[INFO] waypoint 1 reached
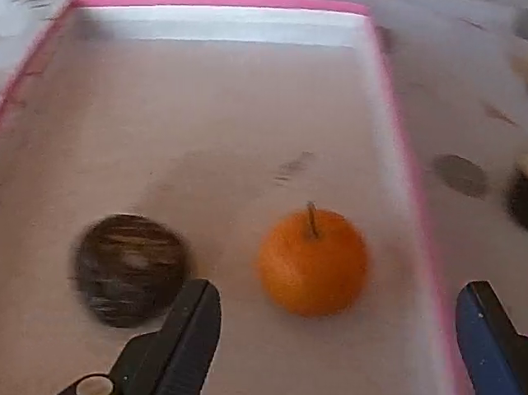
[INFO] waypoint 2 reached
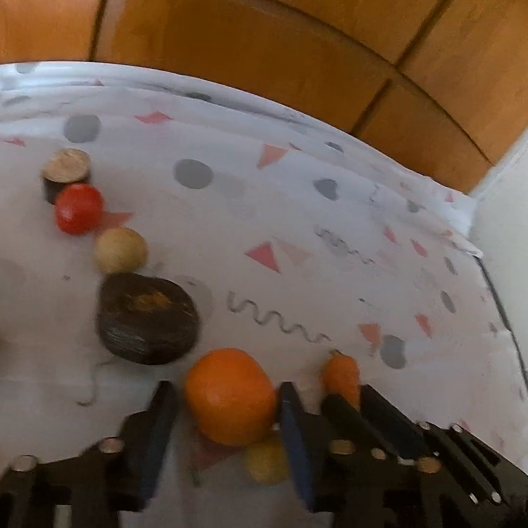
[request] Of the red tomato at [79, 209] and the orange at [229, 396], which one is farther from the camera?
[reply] red tomato
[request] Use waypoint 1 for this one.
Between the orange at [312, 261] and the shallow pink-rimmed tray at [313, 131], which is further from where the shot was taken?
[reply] shallow pink-rimmed tray
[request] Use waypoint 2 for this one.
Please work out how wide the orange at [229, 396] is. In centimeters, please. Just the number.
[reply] 3.5
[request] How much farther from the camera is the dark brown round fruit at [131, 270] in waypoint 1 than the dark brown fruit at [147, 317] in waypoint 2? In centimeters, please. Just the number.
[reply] 4.3
